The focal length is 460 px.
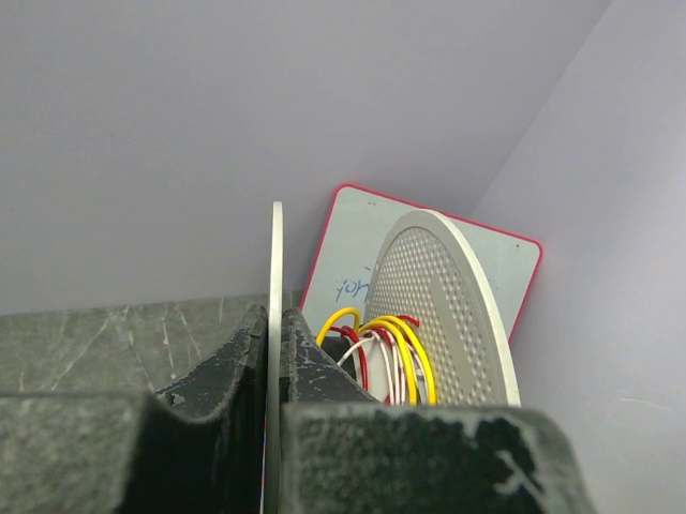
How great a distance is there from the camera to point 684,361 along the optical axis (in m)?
0.735

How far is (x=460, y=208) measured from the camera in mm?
1044

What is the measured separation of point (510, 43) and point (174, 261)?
2.243 ft

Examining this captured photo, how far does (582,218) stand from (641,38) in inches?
11.52

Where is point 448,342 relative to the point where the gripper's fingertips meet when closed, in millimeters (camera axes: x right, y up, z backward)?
(56, -11, -14)

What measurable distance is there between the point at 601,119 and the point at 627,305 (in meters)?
0.314

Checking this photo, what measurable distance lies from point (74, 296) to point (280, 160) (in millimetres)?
424

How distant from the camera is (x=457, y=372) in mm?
153

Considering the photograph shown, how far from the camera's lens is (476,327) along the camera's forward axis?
14.5 cm

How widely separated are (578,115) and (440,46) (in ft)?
0.969

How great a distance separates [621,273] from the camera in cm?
80.5

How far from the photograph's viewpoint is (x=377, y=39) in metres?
0.684

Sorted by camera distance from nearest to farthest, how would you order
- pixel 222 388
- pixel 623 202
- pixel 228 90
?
pixel 222 388, pixel 228 90, pixel 623 202

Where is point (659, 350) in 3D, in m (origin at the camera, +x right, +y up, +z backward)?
(0.488, -0.146, -0.762)

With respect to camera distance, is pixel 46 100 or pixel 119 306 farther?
pixel 119 306

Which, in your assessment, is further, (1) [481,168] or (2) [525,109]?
(1) [481,168]

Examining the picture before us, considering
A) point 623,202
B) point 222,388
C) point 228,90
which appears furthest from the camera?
point 623,202

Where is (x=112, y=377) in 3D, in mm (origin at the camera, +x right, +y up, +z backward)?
(-369, -193, -703)

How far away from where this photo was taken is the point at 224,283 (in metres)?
0.890

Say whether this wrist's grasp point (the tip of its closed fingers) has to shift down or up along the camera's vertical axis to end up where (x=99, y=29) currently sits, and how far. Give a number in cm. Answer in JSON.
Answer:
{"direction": "up", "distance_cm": 28.6}

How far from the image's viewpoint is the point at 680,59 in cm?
72.4

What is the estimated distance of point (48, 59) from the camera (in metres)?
0.511

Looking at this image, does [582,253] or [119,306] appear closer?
[119,306]

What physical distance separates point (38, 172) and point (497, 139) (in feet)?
2.657

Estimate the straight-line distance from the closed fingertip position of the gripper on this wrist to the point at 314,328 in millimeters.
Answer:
747

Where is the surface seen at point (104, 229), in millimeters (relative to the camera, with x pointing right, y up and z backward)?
(-377, 43, -696)

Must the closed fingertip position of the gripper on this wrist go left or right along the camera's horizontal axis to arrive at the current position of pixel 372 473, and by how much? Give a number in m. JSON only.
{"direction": "right", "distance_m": 0.023}
